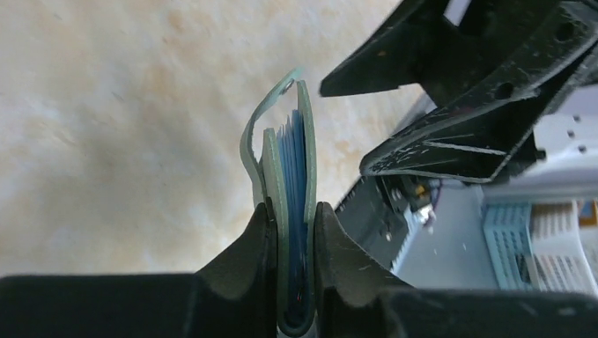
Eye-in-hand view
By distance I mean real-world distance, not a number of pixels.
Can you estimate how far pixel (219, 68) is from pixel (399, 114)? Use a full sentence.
The real-world distance between pixel (399, 114) and pixel (219, 68) is approximately 0.318 m.

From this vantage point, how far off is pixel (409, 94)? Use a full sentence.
The camera sees pixel (409, 94) at a depth of 0.570 m.

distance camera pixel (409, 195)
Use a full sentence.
From the lens, pixel (409, 195) is about 0.484 m away.

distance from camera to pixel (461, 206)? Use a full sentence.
The distance between the lens and pixel (461, 206) is 0.686 m.

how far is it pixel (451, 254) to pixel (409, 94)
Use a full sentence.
Pixel (451, 254) and pixel (409, 94) are 0.267 m apart.

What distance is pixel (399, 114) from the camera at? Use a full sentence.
From the lens, pixel (399, 114) is about 0.530 m away.

